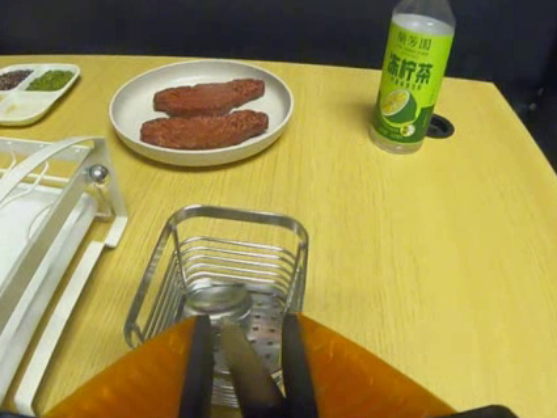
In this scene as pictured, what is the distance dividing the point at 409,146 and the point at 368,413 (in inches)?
14.51

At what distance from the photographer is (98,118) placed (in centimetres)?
45.3

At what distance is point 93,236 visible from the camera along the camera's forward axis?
320 millimetres

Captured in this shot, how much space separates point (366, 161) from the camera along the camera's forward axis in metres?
0.415

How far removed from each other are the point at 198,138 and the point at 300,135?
0.358 feet

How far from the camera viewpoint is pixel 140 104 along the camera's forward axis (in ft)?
1.535

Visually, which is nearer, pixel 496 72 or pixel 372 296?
pixel 372 296

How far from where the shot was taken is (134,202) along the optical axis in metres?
0.358

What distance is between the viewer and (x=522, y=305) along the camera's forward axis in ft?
0.963

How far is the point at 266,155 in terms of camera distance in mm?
418

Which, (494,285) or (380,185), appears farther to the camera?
(380,185)

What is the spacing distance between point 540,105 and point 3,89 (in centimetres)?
97.8

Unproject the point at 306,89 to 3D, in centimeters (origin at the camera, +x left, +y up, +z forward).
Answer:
(-3.6, 16.9, 51.4)

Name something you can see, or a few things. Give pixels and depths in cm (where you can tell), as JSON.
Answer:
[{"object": "metal spoon", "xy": [241, 363]}, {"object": "green bottle", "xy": [413, 62], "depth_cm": 35.2}, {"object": "divided snack tray", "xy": [16, 92], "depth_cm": 47.3}, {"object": "wire basket", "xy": [283, 239]}]

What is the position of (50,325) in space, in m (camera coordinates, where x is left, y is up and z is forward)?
(0.148, -0.095, 0.249)

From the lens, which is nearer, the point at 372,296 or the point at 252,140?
the point at 372,296

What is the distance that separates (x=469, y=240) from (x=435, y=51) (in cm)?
19.3

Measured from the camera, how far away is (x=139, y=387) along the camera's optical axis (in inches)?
4.10
